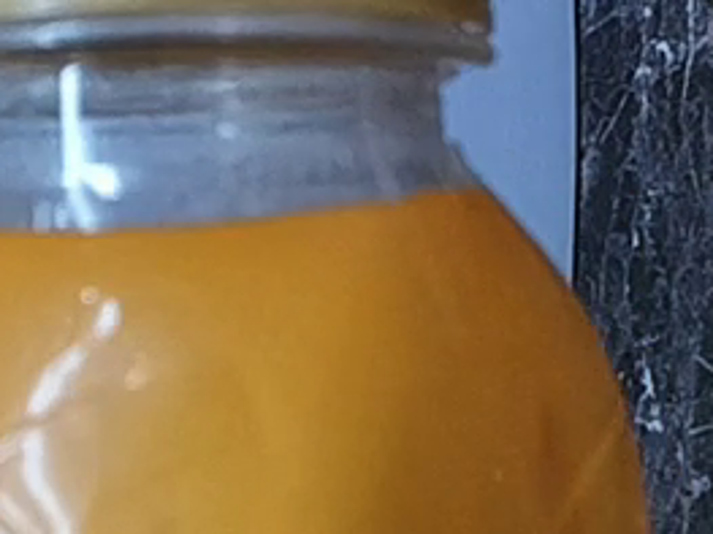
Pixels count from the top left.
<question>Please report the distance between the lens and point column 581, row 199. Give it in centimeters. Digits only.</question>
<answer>68.0</answer>
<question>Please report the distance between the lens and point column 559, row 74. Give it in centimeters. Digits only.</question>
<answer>71.8</answer>
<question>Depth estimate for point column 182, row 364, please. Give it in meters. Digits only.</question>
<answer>0.048</answer>
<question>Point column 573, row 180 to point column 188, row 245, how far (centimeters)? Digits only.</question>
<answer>68.1</answer>
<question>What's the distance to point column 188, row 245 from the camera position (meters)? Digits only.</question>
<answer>0.051</answer>
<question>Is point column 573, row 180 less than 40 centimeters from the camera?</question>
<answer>No.</answer>
